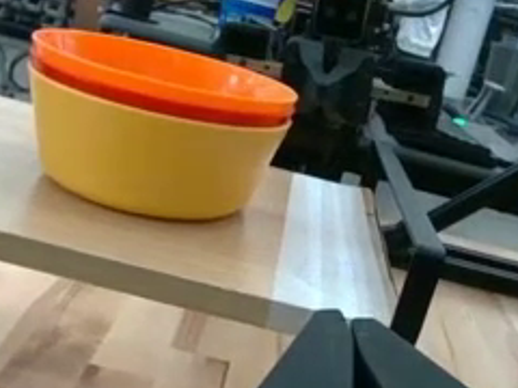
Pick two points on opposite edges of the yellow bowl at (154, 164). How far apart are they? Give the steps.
Real size ~ 9.4 cm
Opposite edges: (37, 131), (259, 178)
Apparent size = sqrt((259 - 37)**2 + (178 - 131)**2) = 227 px
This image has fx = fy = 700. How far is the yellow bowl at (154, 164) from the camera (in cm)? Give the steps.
Distance from the camera = focal length * real size / apparent size = 700 * 9.4 / 227 = 29.0 cm
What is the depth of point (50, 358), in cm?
42.0
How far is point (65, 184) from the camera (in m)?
0.290
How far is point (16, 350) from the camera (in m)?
0.418
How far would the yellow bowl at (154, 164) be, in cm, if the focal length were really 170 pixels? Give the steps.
Distance from the camera = focal length * real size / apparent size = 170 * 9.4 / 227 = 7.0 cm
